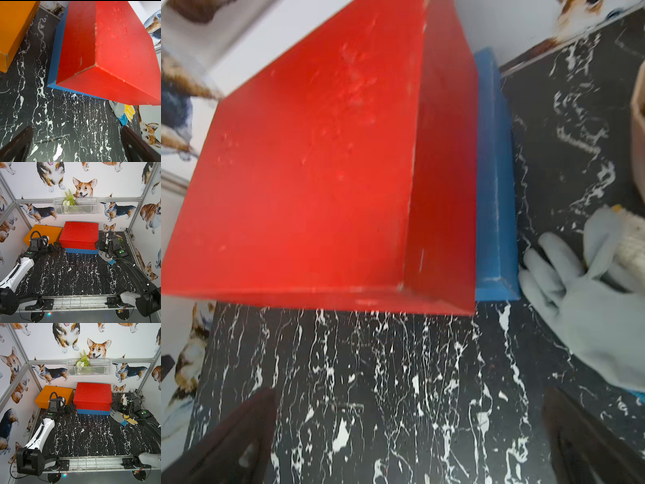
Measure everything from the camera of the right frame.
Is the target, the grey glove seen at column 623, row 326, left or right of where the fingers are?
Right.
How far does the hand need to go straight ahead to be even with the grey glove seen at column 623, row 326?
12.4 centimetres.
